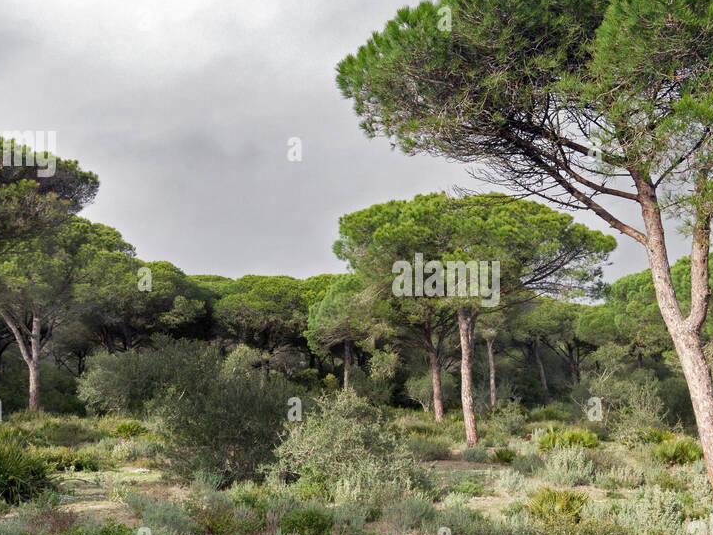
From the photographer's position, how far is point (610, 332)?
34161mm

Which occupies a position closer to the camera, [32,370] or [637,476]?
[637,476]

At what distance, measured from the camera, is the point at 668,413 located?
21298 millimetres

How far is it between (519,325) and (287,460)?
26.7 meters

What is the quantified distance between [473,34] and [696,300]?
550 cm

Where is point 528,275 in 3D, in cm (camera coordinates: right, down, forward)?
(631, 31, 2108)

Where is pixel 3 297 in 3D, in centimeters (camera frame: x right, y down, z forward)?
(-1470, 146, 2785)

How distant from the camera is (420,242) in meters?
21.4

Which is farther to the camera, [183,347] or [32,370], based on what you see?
[32,370]

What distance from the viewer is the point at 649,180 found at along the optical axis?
966cm

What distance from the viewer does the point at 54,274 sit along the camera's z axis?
27.9 m

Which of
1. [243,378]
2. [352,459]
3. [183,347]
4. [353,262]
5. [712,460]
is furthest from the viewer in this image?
[353,262]

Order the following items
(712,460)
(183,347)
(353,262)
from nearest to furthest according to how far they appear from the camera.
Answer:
(712,460) < (183,347) < (353,262)

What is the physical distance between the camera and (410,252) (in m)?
21.7

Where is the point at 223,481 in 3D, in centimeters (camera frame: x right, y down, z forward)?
(-266, 441, 1235)

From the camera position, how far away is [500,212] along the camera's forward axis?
20.9 m

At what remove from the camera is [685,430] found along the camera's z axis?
2089 centimetres

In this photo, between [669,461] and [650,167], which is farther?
[669,461]

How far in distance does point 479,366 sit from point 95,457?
76.0ft

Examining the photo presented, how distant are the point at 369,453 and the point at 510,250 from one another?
11.4 metres

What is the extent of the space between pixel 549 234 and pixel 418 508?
13629mm

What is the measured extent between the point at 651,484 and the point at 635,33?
343 inches

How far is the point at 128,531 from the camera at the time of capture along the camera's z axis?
26.0 ft
